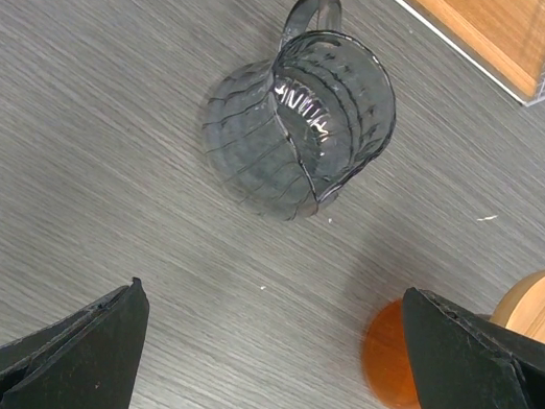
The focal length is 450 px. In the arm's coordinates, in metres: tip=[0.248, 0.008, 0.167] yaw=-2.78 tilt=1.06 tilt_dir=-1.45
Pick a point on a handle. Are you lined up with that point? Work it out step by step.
Handle: pixel (327, 18)
Going straight down, the gripper lands at: (184, 302)
Error right in the image ≈ 0.057 m
Error up in the image ≈ 0.160 m
Image right, in the arm's axes = (cos(yaw), sin(yaw)) = (cos(-2.78), sin(-2.78)) = (-0.935, -0.354)
Image up, in the arm's axes = (-sin(yaw), cos(yaw)) = (0.354, -0.935)
Move = error right * image right + error up * image up = 0.057 * (-0.935, -0.354) + 0.160 * (0.354, -0.935) = (0.003, -0.170) m
New position = tip + move = (0.248, 0.008) + (0.003, -0.170) = (0.251, -0.162) m
Length of the move = sqrt(0.003^2 + (-0.170)^2) = 0.170 m
Lined up (within 0.02 m)? 0.170 >= 0.02, so no
